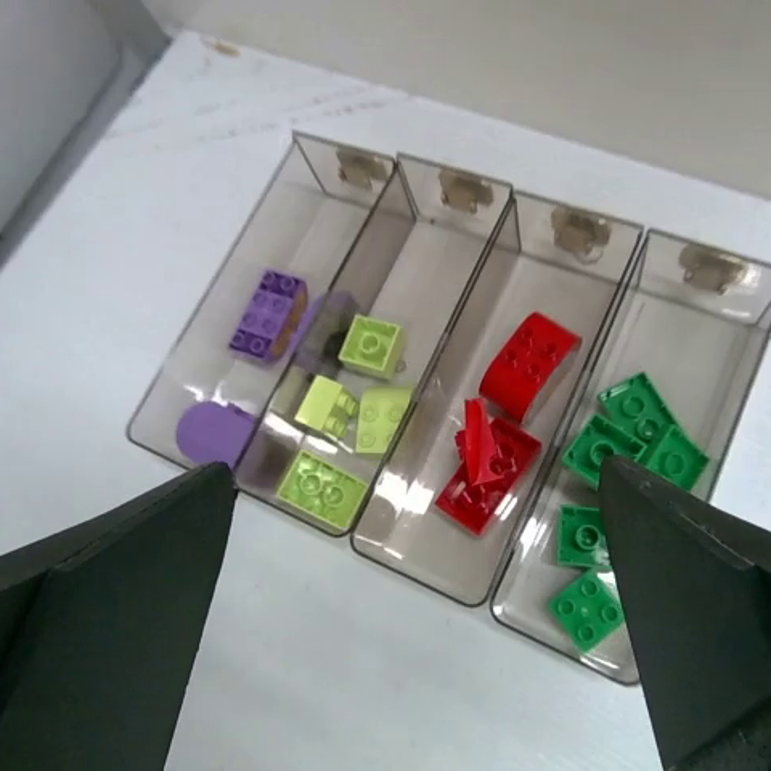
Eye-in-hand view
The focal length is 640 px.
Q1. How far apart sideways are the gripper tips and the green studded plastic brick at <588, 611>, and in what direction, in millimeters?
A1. right 85 mm

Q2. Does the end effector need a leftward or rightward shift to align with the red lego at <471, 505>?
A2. right

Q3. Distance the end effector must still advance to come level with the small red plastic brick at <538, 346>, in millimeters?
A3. 171 mm

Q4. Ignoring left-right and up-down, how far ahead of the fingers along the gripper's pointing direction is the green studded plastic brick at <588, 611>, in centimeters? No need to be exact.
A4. 4 cm

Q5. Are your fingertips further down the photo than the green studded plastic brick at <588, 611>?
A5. no

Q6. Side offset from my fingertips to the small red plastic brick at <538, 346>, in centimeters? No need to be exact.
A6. right 6 cm

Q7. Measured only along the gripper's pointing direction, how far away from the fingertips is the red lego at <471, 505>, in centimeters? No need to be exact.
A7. 10 cm

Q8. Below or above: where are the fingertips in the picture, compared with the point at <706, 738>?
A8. above

